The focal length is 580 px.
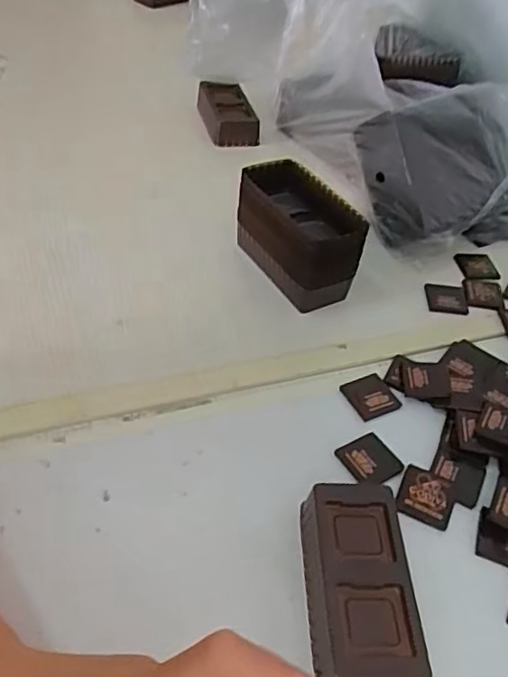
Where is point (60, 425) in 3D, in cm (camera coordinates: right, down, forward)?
(-12.7, 5.8, 38.1)

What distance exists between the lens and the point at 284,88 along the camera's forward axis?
672mm

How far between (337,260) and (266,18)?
0.369 meters

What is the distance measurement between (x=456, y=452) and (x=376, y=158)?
0.286 m

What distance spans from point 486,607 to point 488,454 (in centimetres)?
10.3

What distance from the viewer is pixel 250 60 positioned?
687 millimetres

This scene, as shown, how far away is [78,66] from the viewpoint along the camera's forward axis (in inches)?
44.72

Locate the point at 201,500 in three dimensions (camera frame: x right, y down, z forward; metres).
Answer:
(-0.032, 0.100, 0.353)

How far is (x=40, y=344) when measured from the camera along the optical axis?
43.4cm

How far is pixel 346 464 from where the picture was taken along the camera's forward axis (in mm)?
382

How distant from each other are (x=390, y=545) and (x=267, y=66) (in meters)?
0.558

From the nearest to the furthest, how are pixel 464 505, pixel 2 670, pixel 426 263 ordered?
pixel 2 670 < pixel 464 505 < pixel 426 263

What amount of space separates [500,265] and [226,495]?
366 mm

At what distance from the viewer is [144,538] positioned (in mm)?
333

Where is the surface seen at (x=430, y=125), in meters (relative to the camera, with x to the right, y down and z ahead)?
(0.158, -0.190, 0.535)

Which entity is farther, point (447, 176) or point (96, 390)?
point (447, 176)

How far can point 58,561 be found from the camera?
32.2cm

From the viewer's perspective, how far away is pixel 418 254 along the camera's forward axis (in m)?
0.536

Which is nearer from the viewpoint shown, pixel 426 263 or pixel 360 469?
pixel 360 469

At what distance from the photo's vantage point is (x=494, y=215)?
599mm

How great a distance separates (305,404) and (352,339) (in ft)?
0.268

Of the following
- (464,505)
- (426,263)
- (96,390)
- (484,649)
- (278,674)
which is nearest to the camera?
(278,674)

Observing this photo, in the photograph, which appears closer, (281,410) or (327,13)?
(281,410)
